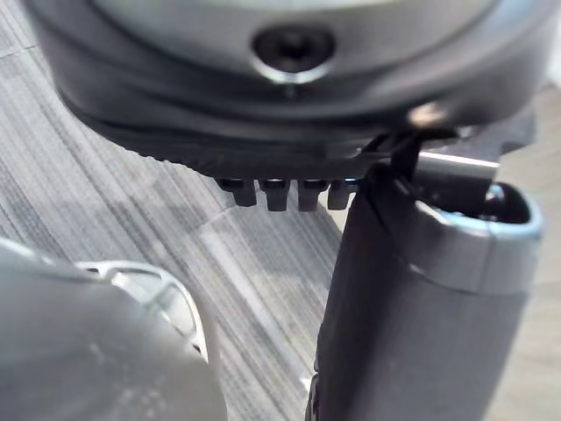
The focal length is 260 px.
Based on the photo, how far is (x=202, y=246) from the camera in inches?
21.83

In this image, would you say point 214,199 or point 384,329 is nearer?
point 384,329

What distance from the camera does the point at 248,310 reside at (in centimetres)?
56.5

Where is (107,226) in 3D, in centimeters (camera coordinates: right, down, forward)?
(-36.7, 0.4, 52.4)

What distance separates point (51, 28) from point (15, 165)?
0.685 metres

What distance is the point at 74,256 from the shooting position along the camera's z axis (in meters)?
0.508

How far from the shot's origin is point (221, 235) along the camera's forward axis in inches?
22.22

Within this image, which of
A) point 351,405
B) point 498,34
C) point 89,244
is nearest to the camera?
point 498,34

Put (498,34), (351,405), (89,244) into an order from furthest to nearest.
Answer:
(89,244)
(351,405)
(498,34)

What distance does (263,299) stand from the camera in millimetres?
574

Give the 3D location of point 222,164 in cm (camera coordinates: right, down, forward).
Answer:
(-2.0, -1.8, 7.7)

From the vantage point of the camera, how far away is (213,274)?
555 mm

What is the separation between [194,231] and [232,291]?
0.494 feet

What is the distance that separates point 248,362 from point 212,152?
583mm

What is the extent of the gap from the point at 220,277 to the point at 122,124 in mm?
531

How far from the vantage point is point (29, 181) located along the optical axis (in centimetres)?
50.6

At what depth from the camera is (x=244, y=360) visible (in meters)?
0.555

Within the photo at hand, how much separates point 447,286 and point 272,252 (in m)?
0.544

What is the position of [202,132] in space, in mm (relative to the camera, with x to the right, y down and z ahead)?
(-19, -20, 56)

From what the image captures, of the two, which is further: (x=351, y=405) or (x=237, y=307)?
(x=237, y=307)

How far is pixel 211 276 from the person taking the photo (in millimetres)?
554

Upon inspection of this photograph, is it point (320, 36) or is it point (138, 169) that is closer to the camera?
point (320, 36)
